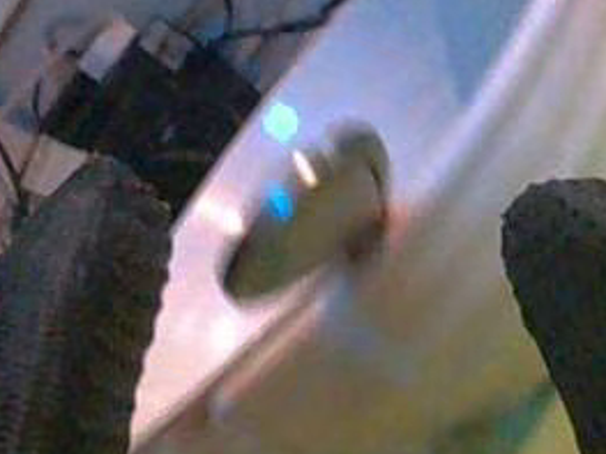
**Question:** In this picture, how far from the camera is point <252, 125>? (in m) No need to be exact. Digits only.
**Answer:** 0.28

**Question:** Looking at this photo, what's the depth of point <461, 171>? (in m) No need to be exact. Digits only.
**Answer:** 0.13

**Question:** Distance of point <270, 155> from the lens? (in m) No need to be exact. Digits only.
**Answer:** 0.27

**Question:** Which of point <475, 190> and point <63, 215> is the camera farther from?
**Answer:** point <475, 190>

